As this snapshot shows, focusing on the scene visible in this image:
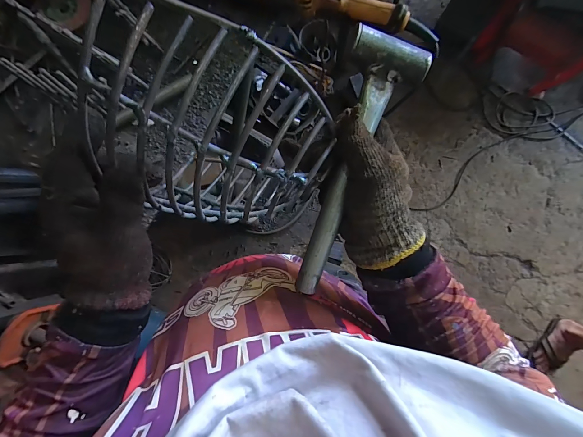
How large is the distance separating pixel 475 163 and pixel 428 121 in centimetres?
26.4

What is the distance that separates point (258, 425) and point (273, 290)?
5.58 inches

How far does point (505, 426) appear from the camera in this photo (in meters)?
0.18

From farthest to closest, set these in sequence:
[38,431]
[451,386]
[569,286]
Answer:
[569,286], [38,431], [451,386]

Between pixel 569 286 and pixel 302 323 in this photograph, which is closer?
pixel 302 323

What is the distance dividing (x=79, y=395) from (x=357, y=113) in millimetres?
330

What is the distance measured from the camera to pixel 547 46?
1086 mm

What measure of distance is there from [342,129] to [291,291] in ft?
0.56

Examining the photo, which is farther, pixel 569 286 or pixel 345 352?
pixel 569 286

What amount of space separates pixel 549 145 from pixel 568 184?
174 mm

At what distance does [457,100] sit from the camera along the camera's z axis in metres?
1.29

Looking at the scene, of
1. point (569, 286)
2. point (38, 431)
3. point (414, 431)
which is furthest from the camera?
point (569, 286)

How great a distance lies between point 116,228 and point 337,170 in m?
0.19

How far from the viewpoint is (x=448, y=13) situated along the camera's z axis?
1.20 metres

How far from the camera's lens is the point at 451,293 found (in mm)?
284

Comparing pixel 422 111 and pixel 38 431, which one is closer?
pixel 38 431

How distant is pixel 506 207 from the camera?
48.77 inches

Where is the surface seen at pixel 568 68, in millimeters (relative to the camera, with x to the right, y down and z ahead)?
(1032, -559, 1097)

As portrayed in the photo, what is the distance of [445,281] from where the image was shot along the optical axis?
0.930ft

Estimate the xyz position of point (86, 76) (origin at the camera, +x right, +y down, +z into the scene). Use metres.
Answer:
(-0.125, -0.087, 0.179)

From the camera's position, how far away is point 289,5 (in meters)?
0.41

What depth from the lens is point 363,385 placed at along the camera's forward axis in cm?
19.4

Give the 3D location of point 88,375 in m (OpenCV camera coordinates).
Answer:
(-0.174, 0.135, 0.252)
